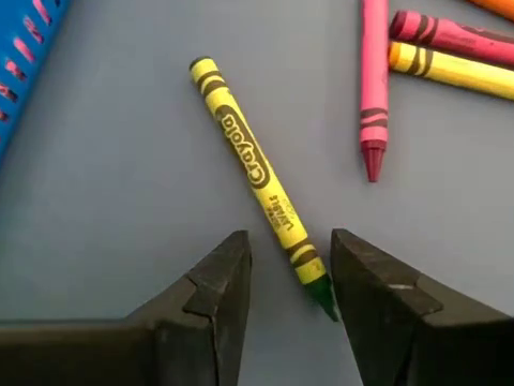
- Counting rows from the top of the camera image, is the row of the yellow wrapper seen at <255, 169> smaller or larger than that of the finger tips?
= smaller
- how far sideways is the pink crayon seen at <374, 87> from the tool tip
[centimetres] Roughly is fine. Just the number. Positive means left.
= -3
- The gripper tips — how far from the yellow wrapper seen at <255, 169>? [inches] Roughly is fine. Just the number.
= 1
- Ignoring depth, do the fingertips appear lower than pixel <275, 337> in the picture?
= no
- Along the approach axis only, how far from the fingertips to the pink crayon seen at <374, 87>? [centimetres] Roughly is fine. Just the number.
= 2
